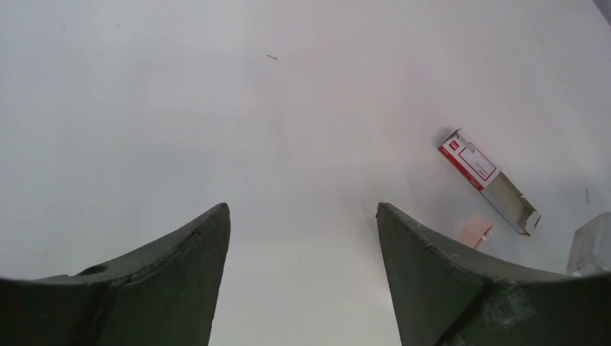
I need the length of the box @ [484, 174].
A) 30.9 cm B) 14.1 cm
-> B)
